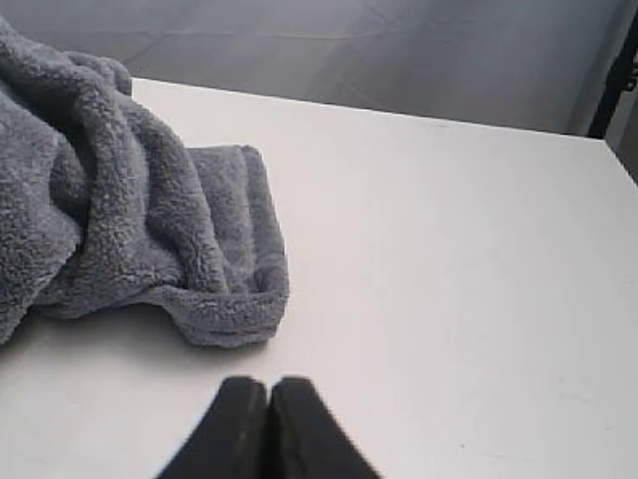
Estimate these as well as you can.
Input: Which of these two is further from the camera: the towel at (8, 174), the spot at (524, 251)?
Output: The spot at (524, 251), by depth.
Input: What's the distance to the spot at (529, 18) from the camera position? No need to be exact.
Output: Somewhere near 108 centimetres.
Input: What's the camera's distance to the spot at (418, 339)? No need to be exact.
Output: The camera is 44 centimetres from the spot at (418, 339).
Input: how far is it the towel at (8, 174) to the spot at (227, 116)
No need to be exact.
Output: Close to 32 centimetres.
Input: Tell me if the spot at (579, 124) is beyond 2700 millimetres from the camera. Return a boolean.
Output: False
